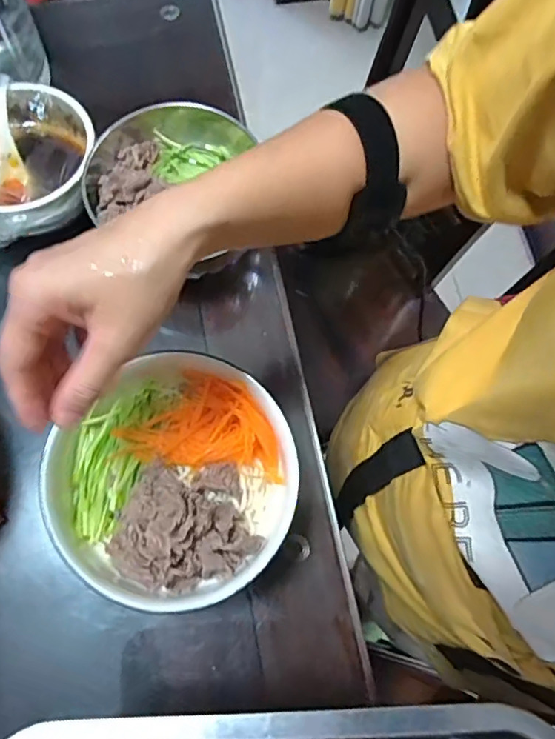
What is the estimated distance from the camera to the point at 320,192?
29.1 centimetres

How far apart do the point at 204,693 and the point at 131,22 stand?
0.770 metres

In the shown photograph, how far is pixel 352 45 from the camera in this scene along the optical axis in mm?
1920

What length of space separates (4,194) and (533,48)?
0.445 meters

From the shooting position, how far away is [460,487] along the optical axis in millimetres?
374

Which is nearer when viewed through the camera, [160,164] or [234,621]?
[234,621]

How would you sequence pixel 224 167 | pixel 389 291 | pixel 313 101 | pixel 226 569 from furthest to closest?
pixel 313 101 → pixel 389 291 → pixel 226 569 → pixel 224 167

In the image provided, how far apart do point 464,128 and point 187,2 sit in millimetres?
551

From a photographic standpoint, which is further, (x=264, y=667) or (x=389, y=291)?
(x=389, y=291)

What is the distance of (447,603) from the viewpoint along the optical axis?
0.409 m

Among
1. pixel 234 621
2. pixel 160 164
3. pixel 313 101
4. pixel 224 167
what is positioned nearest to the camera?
pixel 224 167

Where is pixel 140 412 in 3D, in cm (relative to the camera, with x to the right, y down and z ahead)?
(-11.4, 3.6, 42.3)

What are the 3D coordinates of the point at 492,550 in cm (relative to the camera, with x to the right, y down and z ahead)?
(13.5, 11.7, 34.9)

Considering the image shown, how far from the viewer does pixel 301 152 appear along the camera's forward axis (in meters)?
0.285

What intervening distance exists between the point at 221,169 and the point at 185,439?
0.209m

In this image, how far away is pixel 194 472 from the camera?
40.5 cm

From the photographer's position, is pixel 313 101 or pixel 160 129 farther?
pixel 313 101

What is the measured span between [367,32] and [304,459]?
75.22 inches

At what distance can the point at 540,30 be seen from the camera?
0.849 ft

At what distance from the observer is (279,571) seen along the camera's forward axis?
0.470 m

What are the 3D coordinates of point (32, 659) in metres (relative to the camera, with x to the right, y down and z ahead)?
(-0.208, 0.245, 0.424)

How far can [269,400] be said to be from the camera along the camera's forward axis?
0.411m

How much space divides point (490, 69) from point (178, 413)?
302mm
